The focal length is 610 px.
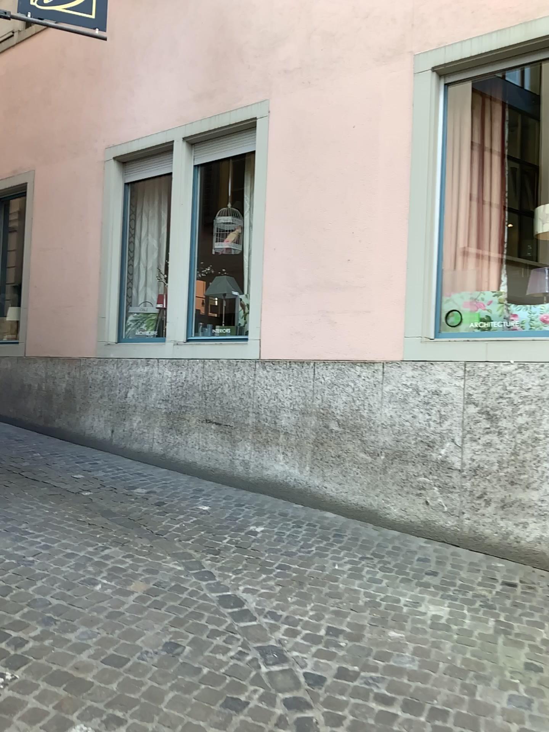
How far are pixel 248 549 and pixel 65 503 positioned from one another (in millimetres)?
1459

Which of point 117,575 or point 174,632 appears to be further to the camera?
point 117,575

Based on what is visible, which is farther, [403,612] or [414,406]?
[414,406]

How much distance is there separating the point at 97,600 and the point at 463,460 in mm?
2561

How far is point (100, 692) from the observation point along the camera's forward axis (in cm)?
221

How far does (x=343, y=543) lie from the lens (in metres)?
4.09

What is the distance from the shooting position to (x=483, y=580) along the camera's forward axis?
3.58 m

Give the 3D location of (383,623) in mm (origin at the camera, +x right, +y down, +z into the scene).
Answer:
(516, 1245, 2922)

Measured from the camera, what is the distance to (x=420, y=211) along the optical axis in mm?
4535

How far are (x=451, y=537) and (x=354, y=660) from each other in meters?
1.87

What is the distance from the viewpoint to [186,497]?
16.0 feet

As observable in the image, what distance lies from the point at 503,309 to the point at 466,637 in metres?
2.47

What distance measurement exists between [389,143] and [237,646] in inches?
147

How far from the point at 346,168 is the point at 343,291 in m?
0.99

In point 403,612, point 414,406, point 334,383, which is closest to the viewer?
point 403,612

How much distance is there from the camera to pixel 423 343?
178 inches

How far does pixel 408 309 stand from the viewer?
4559 millimetres

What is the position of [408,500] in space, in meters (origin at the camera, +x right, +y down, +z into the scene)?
(0.97, 0.99, 4.42)

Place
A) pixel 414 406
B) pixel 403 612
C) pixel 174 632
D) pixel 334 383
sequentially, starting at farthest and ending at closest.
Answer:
pixel 334 383 > pixel 414 406 > pixel 403 612 > pixel 174 632

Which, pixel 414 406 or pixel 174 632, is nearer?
pixel 174 632

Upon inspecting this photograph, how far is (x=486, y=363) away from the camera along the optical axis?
4.22 m

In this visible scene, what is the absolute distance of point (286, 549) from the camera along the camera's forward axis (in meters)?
3.90

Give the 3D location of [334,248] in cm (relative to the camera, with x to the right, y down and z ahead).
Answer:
(48, -94, 496)
